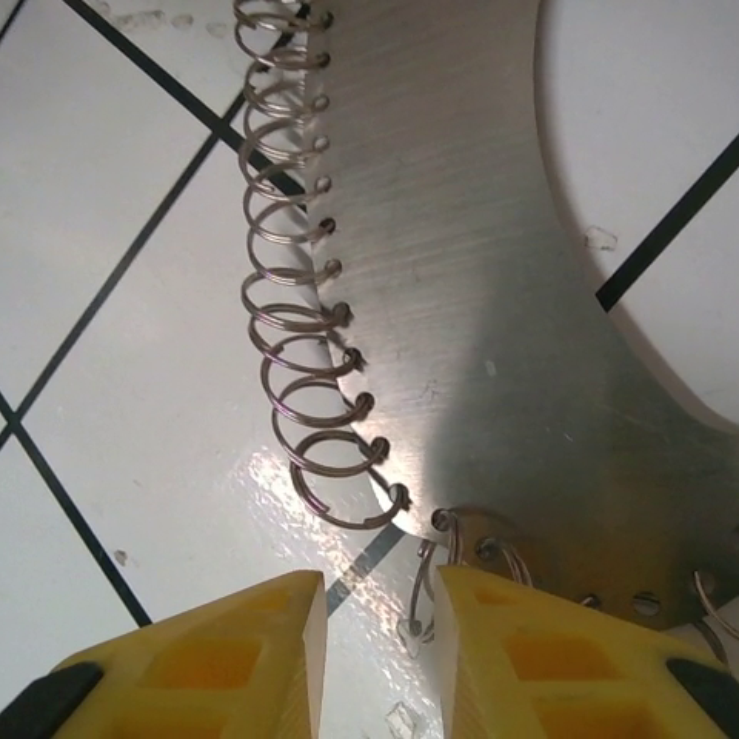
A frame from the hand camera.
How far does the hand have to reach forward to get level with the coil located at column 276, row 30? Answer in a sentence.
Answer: Depth-wise, along the approach, the coil located at column 276, row 30 lies in front of the fingers by 102 millimetres.
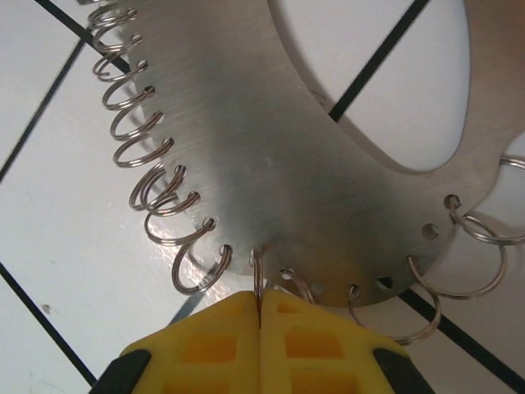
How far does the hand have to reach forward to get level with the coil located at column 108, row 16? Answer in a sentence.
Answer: Depth-wise, along the approach, the coil located at column 108, row 16 lies in front of the fingers by 81 millimetres.
